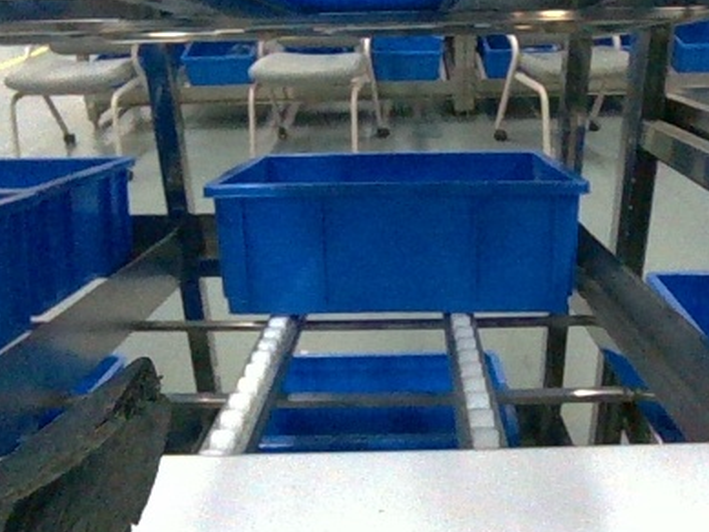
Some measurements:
> Find the distance between pixel (x=28, y=507) and pixel (x=175, y=119).
(A) 692 mm
(B) 1162 mm
(B)
> Pixel (x=28, y=507) — depth?
(A) 124 mm
(B) 75 mm
(C) 46 mm
(B)
> Depth estimate for pixel (x=609, y=520), please.
(A) 448 mm
(B) 799 mm
(A)
> Estimate, in the real 3D scene, the distance from pixel (x=465, y=512) to pixel (x=73, y=308).
(A) 891 mm
(B) 569 mm
(C) 1395 mm
(D) 2184 mm
(B)
> Which is further off, pixel (x=73, y=308) or pixel (x=567, y=374)?
(A) pixel (x=73, y=308)
(B) pixel (x=567, y=374)
(B)
